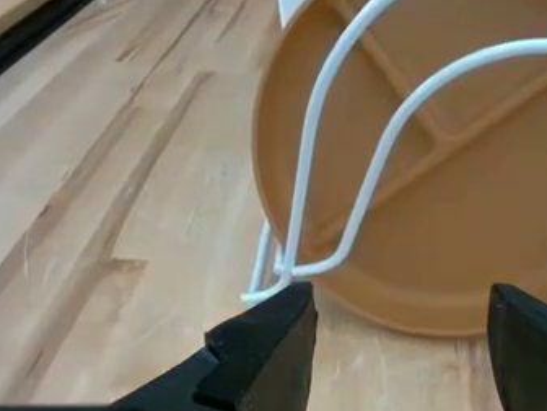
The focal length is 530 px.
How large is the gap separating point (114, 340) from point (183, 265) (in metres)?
0.056

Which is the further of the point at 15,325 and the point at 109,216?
the point at 109,216

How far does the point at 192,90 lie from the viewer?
18.56 inches

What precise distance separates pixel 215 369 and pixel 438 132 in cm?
18.1

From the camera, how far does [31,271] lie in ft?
1.048

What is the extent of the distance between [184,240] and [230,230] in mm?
28

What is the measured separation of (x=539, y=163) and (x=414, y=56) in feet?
0.239

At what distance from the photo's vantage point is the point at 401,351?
0.831 ft

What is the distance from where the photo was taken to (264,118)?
0.234 m

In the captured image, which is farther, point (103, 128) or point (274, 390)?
point (103, 128)

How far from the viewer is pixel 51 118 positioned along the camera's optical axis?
0.449 m

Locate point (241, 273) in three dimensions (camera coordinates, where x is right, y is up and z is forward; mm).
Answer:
(-17, -38, 302)

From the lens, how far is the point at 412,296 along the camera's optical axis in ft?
0.850

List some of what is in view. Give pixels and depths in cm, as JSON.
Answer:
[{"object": "tan plate", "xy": [468, 134], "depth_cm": 21.9}]

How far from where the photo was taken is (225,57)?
517mm

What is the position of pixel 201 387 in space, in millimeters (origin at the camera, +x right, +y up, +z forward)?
(-9, -22, 65)

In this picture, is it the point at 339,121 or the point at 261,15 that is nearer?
the point at 339,121

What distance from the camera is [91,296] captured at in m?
0.301
